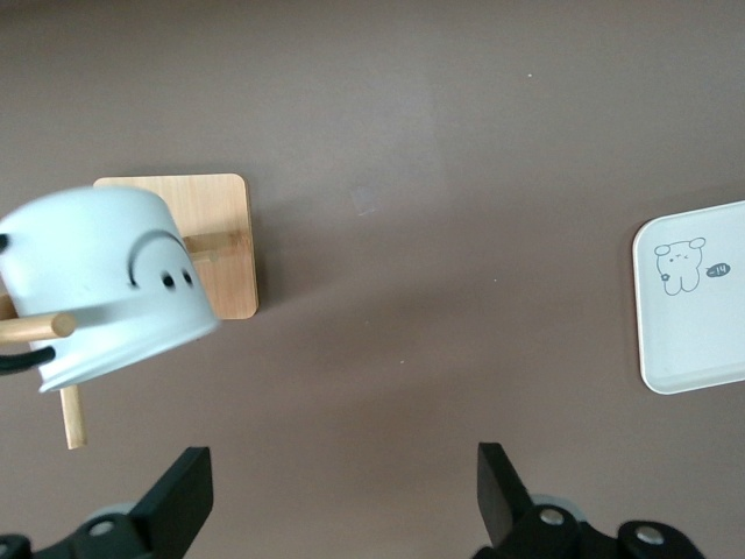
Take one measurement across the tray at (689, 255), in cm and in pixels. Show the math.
True span ≈ 21.7 cm
Edges: (689, 212), (689, 389)
Apparent span = 389 - 212 = 177 px
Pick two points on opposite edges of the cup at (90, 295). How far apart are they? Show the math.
True span ≈ 9.3 cm
Edges: (53, 194), (118, 368)
Apparent span = √((118 - 53)² + (368 - 194)²) = 186 px
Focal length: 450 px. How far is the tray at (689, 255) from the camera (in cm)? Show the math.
Depth = focal length · true span / apparent span = 450 · 21.7 / 177 = 55.2 cm
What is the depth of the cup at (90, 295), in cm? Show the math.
Depth = focal length · true span / apparent span = 450 · 9.3 / 186 = 22.5 cm
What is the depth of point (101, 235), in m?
0.223
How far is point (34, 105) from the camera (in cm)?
46.2
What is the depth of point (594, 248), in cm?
51.2
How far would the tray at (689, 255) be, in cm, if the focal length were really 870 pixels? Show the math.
Depth = focal length · true span / apparent span = 870 · 21.7 / 177 = 106.7 cm
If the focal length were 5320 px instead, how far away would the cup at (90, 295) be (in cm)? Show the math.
Depth = focal length · true span / apparent span = 5320 · 9.3 / 186 = 266.0 cm
